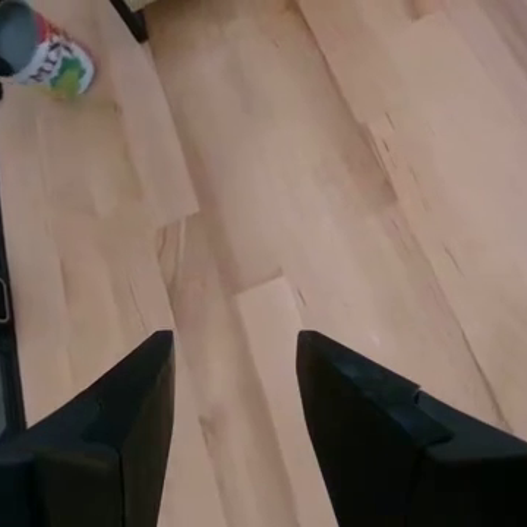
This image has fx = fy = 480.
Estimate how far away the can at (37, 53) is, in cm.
42.4
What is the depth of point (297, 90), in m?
0.393
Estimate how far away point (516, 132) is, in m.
0.321
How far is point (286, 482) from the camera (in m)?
0.310
